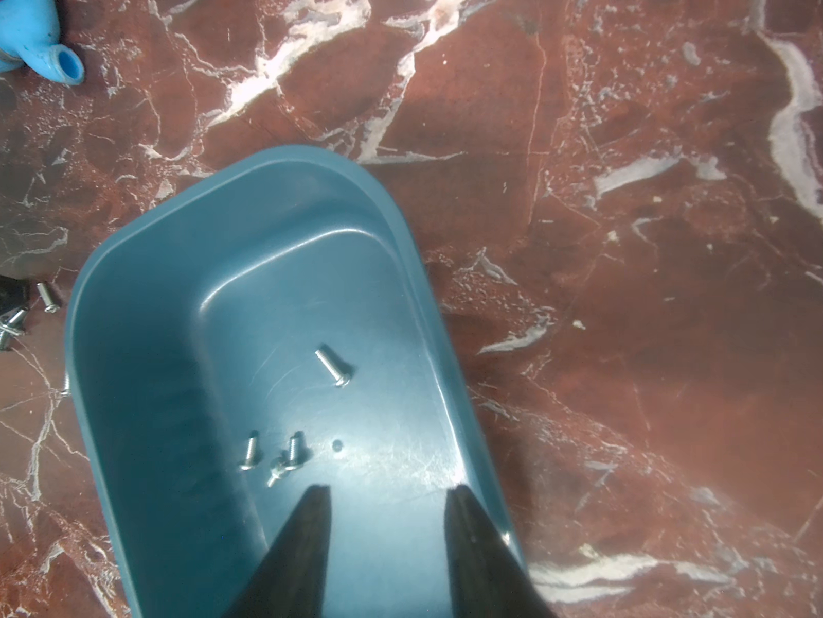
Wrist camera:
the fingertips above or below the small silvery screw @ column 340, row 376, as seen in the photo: below
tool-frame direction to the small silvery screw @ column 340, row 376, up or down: down
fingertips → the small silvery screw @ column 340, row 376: 0.098 m
